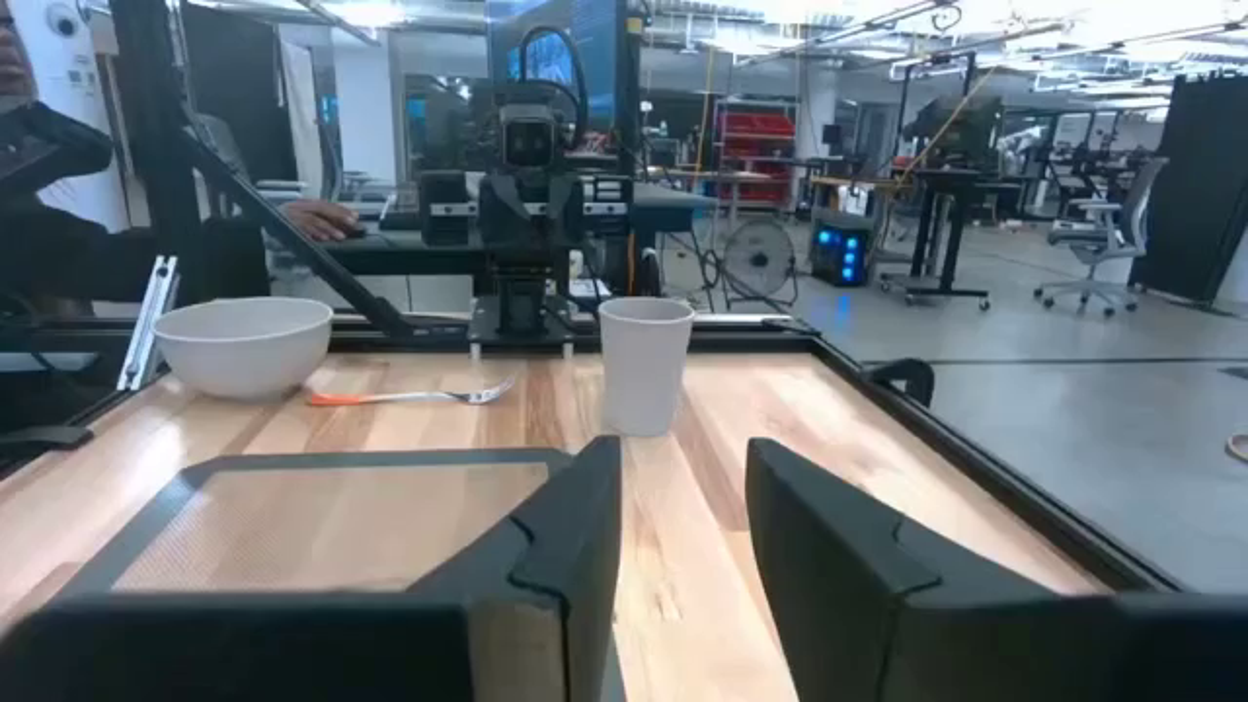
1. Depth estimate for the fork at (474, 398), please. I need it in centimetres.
61.7 centimetres.
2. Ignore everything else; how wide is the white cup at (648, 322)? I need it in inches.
2.6 inches.
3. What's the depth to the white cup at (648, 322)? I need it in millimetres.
511 millimetres.
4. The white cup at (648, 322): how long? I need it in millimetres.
125 millimetres.
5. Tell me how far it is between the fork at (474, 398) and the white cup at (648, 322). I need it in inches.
8.2 inches.
